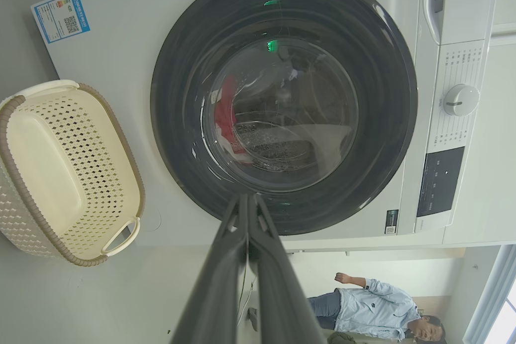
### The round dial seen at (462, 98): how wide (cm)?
4.8 cm.

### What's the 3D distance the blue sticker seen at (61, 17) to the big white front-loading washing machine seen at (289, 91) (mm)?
394 mm.

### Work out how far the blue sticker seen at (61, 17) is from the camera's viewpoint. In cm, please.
37.3 cm.

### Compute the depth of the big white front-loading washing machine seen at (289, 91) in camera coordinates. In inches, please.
17.3 in.

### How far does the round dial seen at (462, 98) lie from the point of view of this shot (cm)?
35.0 cm.

